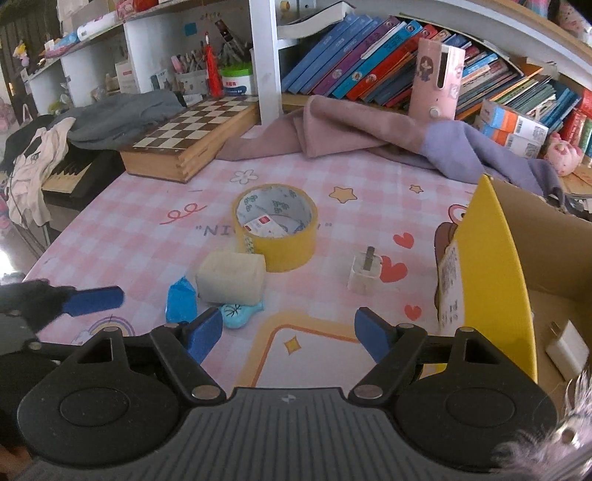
Distance, the keyboard seen at 70,174 to the pale sponge block seen at 231,278, in mm? Format: JSON
=> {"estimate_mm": 495}
How far does the point at 435,312 lie from the point of view of this shot, in mm? Format: JSON
=> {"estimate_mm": 230}
Between the small light-blue toy seen at 241,313 and the crumpled blue wrapper seen at 180,300, how far is it, in mm? Format: JSON
=> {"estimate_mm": 52}
Which one is closer to the lens, the pale sponge block seen at 231,278 or the keyboard seen at 70,174, in this image? Format: JSON
=> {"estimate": "pale sponge block"}
Determine the distance from the white plug adapter seen at 365,276 to the point at 458,56. Report lengths in mm. Format: JSON
=> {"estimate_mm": 398}
What distance separates the point at 458,56 from the camera, in mm? Format: JSON
=> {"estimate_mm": 301}
Does the small light-blue toy seen at 241,313 or the point at 104,74 sit farther from the camera? Format: JSON
=> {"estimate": "point at 104,74"}
How far off is the crumpled blue wrapper seen at 180,300 from whoever took this picture, in mm? Format: JSON
=> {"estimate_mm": 213}
